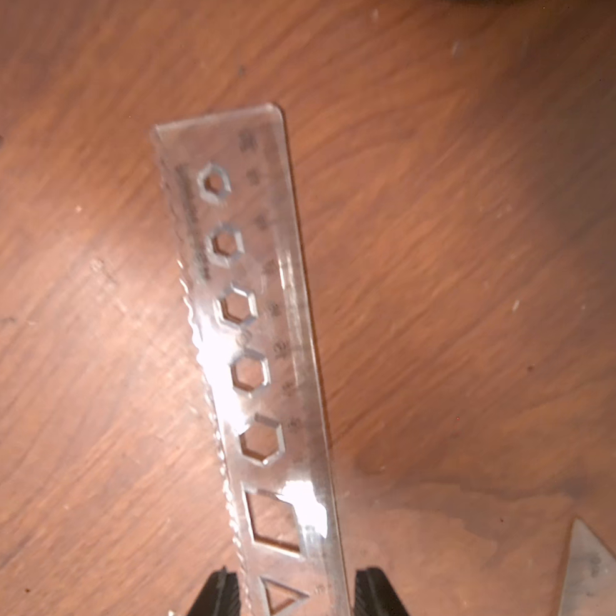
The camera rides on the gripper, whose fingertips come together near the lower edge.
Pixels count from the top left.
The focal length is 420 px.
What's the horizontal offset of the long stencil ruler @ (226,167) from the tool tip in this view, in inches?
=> Should be 0.8 in to the left.
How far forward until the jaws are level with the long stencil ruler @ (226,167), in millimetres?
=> Approx. 47 mm.
